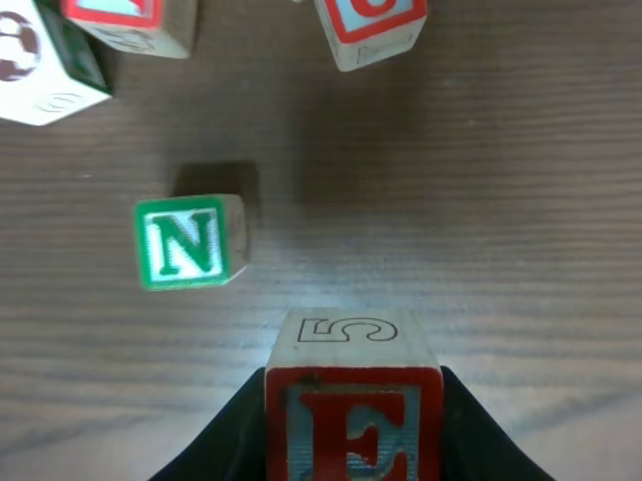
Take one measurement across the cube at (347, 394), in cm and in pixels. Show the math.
Physical span ≈ 2.9 cm
Edge pixels: (265, 394), (442, 394)
Span in the image = 442 − 265 = 177 px
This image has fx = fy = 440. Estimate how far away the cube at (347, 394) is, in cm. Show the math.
Depth = focal length × physical span ÷ span in the image = 440 × 2.9 ÷ 177 = 7.2 cm
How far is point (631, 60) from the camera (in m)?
0.166
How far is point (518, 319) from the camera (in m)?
0.176
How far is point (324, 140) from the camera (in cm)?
16.7
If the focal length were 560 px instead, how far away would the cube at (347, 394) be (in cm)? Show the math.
Depth = focal length × physical span ÷ span in the image = 560 × 2.9 ÷ 177 = 9.2 cm
